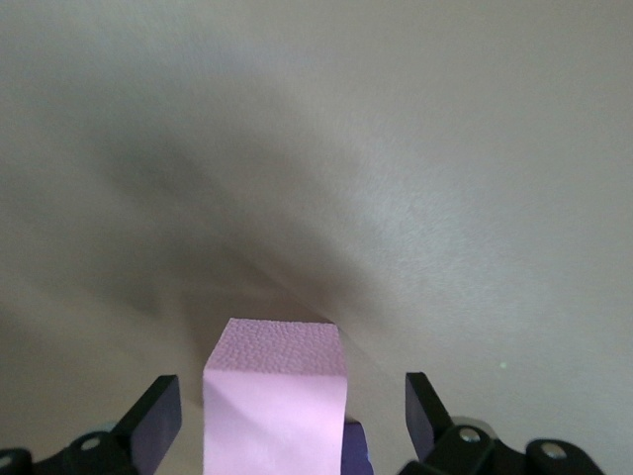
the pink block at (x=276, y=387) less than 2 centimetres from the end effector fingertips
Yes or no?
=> Yes.
